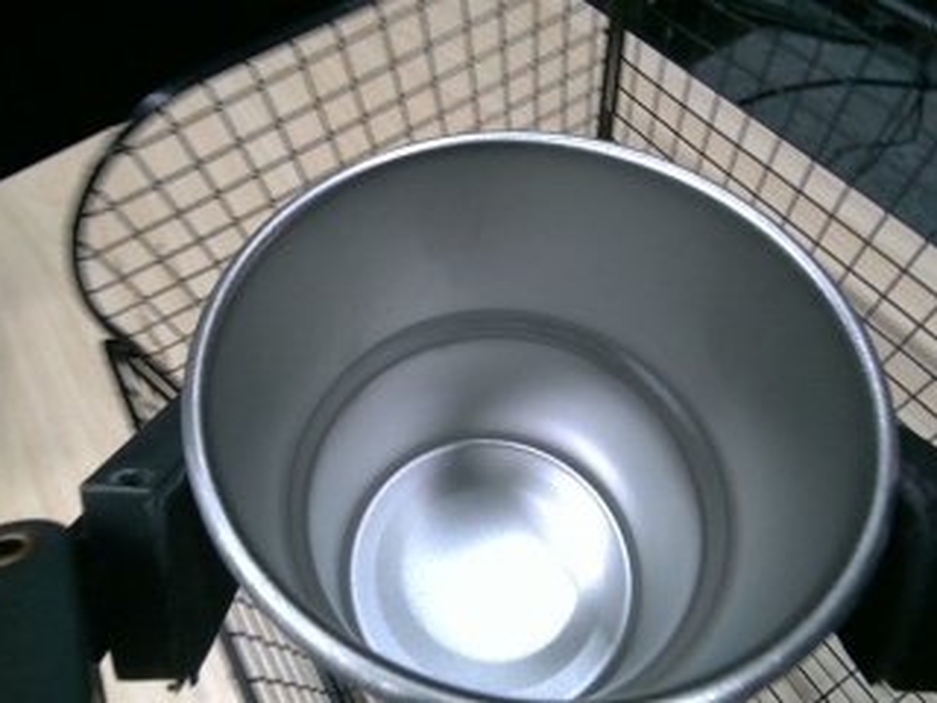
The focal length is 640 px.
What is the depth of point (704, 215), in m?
0.08
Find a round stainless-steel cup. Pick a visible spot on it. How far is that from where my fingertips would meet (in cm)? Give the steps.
Where the fingertips would meet: pixel (493, 400), depth ≈ 11.2 cm
Round stainless-steel cup: pixel (543, 449), depth ≈ 11.7 cm
Ahead = object depth - fingertip depth = 11.7 - 11.2 = 0.5 cm
Right of the fingertips ≈ 1.0 cm
Down from the fingertips ≈ 0.9 cm
Total distance = sqrt(ahead^2 + right^2 + down^2) = sqrt(0.5^2 + 1.0^2 + 0.9^2) = 1.4 cm
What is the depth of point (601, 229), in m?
0.09
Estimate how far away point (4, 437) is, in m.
0.30
